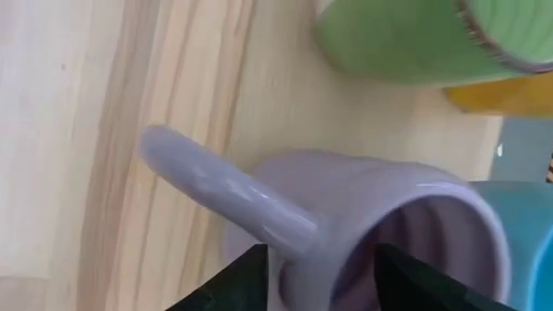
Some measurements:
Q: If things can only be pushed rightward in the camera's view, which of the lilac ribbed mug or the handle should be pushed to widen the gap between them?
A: The lilac ribbed mug.
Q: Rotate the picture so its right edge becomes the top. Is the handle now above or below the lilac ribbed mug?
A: Below.
